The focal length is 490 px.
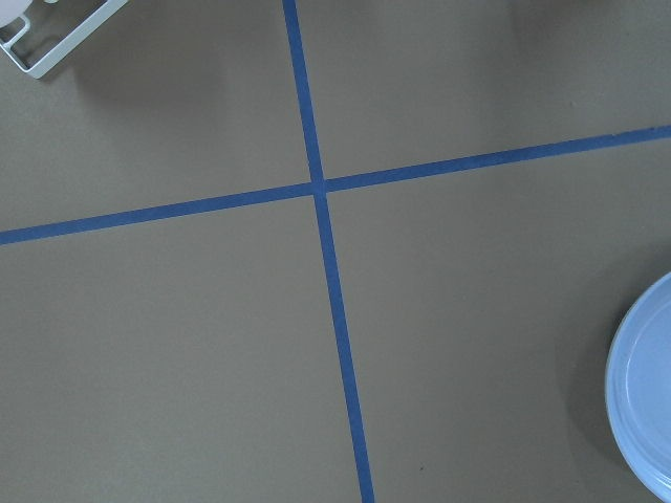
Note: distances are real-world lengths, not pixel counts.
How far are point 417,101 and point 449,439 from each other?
10.36 inches

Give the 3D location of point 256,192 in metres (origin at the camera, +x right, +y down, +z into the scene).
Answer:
(-0.062, -0.048, 0.378)

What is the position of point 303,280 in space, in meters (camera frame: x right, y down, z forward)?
(-0.025, 0.020, 0.377)

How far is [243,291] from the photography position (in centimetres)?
37.7

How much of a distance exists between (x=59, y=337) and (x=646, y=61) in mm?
505

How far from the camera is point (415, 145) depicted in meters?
0.379

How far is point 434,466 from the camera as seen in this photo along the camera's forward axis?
376 mm

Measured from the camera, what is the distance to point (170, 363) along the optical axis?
1.234 feet

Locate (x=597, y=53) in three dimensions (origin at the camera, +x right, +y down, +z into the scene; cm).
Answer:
(20.4, -15.7, 38.0)

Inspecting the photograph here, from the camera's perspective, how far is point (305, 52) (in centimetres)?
37.9

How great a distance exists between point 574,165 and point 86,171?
37.8 centimetres

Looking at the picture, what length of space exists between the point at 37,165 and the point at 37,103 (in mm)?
48

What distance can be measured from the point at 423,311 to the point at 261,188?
15.7 cm

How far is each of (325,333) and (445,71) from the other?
22.4 centimetres

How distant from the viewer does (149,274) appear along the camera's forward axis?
1.236ft

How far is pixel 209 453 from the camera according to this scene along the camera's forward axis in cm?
37.5

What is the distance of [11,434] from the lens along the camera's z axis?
37.5 cm

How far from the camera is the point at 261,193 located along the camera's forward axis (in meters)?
0.378
